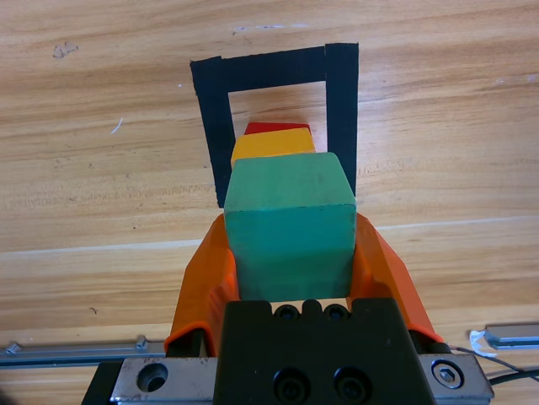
**Question:** If the rectangular block at [290, 204] and the black tape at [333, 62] were slid sideways until both sat on one line of sight from the camera, which would be hidden behind the other, the black tape or the rectangular block at [290, 204]?
**Answer:** The black tape

**Question:** If a flash went off at the camera, which object would its light reach last, the rectangular block at [290, 204] or the black tape?
**Answer:** The black tape

